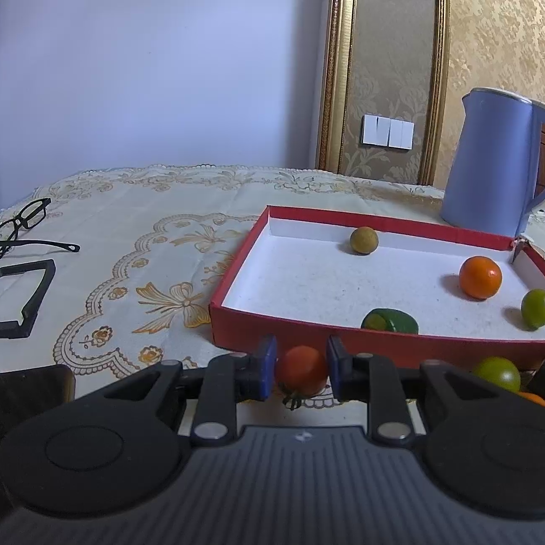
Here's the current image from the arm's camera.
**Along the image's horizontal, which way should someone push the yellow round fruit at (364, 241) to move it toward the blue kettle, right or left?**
right

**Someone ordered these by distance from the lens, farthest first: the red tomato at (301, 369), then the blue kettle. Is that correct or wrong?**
wrong

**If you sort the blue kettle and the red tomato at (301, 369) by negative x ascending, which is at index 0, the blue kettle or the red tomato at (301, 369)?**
the blue kettle

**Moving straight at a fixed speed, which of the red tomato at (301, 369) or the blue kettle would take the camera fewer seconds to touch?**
the red tomato

